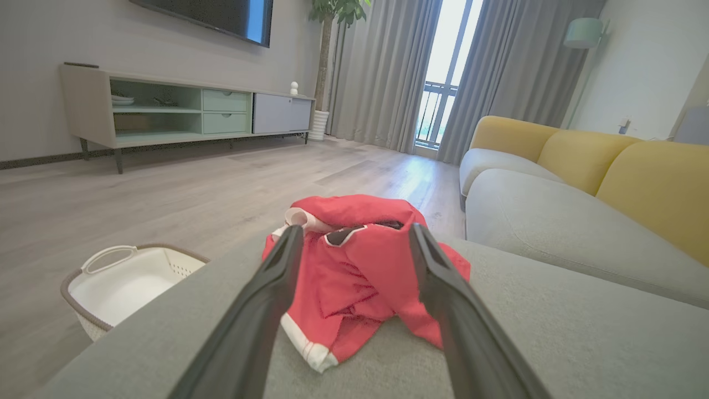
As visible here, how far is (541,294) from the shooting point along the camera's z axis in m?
0.342

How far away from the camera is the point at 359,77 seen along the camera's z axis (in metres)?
3.695

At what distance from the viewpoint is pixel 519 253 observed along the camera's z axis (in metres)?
0.636

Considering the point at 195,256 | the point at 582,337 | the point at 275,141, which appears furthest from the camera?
the point at 275,141

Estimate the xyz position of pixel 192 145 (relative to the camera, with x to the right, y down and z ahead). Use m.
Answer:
(-1.314, -0.535, 2.167)

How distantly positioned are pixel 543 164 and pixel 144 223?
276.3cm

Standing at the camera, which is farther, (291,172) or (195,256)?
(291,172)

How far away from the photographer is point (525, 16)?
2905mm

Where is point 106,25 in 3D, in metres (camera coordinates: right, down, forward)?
(-1.369, -1.026, 1.398)

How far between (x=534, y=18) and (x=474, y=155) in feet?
6.854

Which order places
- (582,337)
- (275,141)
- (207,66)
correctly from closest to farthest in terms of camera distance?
(582,337), (207,66), (275,141)

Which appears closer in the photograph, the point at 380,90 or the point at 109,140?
the point at 109,140

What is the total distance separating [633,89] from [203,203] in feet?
9.490

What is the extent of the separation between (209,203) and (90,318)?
0.927 meters

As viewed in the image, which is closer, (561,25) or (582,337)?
(582,337)

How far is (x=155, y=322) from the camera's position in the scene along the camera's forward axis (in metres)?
0.243

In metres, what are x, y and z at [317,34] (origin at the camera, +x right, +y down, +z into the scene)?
(-0.454, -2.137, 3.227)

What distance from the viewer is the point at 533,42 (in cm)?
294.6

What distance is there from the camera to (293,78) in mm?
3077

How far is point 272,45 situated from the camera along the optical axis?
2.621m

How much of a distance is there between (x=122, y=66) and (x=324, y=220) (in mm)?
2014

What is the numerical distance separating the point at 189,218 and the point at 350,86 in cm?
323.9

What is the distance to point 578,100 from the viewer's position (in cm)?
275.3
